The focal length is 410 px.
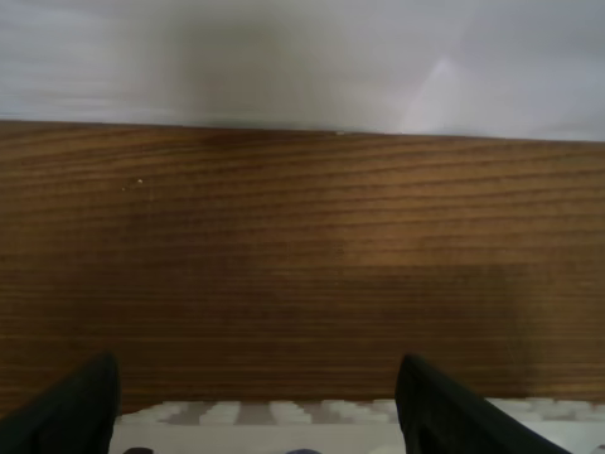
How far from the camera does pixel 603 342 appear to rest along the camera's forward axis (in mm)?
223

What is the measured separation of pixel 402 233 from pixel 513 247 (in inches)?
2.40

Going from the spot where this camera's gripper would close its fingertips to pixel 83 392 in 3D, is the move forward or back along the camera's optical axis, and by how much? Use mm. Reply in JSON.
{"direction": "back", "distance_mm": 20}

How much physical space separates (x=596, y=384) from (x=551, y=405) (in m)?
0.027

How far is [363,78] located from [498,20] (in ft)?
0.202

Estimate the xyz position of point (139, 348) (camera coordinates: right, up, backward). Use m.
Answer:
(-0.080, -0.060, -0.192)

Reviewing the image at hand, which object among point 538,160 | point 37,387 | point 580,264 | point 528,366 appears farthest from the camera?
point 538,160

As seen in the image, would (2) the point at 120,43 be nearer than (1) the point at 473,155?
Yes

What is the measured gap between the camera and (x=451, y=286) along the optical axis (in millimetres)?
224

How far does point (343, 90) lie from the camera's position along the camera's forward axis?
221 millimetres

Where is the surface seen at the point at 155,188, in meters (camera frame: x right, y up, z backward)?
(-0.083, 0.022, -0.223)

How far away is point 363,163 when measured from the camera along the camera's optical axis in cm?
24.3

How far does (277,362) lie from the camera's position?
7.83 inches

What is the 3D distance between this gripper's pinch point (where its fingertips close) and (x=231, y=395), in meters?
0.107

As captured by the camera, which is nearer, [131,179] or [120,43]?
[120,43]

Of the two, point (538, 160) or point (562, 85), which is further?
point (538, 160)

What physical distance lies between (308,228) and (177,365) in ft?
0.319

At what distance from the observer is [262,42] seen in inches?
7.48

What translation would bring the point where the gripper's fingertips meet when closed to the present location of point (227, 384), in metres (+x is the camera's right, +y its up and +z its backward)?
(-0.025, -0.039, -0.097)

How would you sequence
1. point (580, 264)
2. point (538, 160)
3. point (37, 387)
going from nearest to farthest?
point (37, 387), point (580, 264), point (538, 160)

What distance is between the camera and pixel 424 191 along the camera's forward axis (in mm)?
242

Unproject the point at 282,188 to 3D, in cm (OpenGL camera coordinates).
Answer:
(-1.2, 2.2, -23.1)

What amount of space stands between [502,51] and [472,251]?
0.100 m

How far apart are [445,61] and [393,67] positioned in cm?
2.4

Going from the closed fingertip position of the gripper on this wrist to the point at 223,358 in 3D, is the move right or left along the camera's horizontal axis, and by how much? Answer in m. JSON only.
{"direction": "left", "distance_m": 0.027}

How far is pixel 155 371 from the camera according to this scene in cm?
19.0

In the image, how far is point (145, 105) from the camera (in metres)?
0.229
